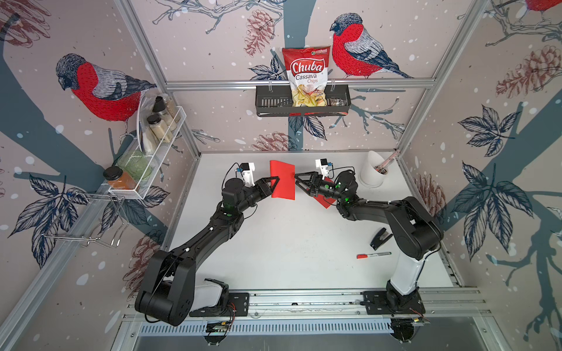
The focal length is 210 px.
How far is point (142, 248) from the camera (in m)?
0.83
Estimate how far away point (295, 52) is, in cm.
80.2
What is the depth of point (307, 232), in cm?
91.9
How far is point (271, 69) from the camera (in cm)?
94.0
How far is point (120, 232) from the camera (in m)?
0.64
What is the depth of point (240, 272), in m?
0.82
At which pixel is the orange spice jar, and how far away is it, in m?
(117, 178), 0.604 m
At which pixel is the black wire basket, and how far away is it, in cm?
(271, 101), 95.6 cm
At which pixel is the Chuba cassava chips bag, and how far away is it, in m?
(307, 66), 0.809 m
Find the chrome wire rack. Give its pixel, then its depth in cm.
(98, 219), 65.4 cm
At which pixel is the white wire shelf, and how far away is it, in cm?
(140, 171), 67.1 cm
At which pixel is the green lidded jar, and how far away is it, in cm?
(135, 164), 71.9 cm
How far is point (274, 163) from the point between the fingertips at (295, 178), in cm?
10.2
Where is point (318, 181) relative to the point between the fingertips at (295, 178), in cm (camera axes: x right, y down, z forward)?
8.2, 0.7, -6.3
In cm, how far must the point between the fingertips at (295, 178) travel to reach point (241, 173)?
21.4
